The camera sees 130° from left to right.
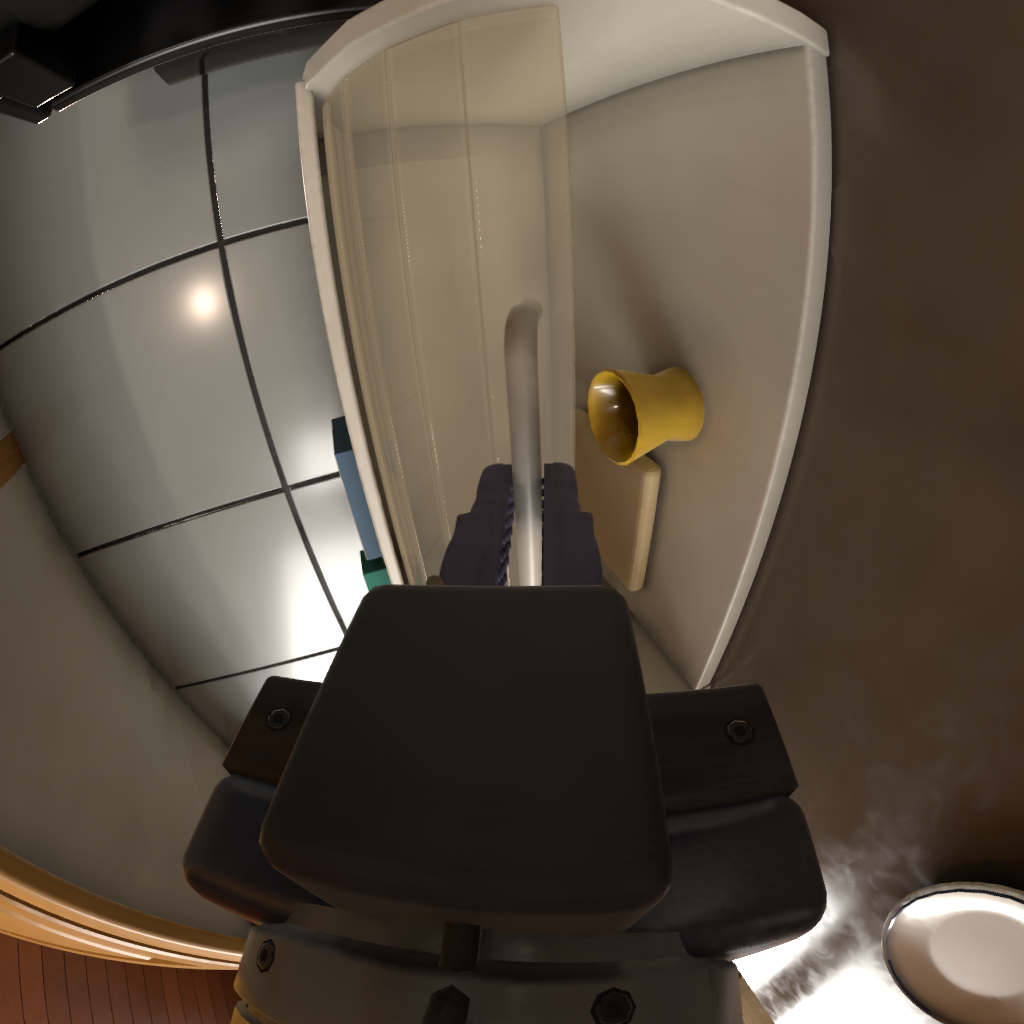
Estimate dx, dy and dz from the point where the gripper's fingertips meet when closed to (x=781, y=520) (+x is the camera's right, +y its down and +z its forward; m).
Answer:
(0.122, 0.015, 0.022)

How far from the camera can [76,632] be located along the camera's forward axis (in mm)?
258

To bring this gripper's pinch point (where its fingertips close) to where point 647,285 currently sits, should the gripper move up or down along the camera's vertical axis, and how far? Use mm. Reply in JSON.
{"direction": "up", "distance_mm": 110}

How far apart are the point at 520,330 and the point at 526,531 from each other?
0.071 metres

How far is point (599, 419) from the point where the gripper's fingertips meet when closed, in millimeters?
83

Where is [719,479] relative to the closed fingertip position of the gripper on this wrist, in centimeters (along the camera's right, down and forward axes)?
(9.7, -0.6, 4.0)

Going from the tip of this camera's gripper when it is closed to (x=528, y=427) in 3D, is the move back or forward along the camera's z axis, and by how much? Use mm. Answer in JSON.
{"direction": "back", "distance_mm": 29}

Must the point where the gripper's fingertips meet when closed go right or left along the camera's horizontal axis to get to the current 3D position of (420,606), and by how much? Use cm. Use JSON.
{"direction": "left", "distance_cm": 1.6}

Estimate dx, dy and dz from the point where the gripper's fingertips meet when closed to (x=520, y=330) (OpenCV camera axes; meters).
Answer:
(-0.004, -0.042, -0.045)

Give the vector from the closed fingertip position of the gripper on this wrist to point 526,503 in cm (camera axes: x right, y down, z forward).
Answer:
(-0.1, 0.8, -1.3)

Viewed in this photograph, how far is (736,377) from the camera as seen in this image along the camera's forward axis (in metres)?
0.178

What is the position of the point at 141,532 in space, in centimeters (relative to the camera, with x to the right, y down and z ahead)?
(-33.3, 1.8, 31.1)

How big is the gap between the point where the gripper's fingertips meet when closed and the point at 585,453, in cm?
15.5

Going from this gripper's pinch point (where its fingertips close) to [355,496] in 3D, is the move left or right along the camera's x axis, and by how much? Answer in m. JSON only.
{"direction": "left", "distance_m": 0.101}

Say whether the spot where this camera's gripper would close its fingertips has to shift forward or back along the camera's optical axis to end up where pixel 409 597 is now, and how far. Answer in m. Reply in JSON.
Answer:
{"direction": "back", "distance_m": 0.119}

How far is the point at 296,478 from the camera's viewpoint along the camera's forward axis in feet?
1.144

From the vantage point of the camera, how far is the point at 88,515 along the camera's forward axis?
27.7 cm
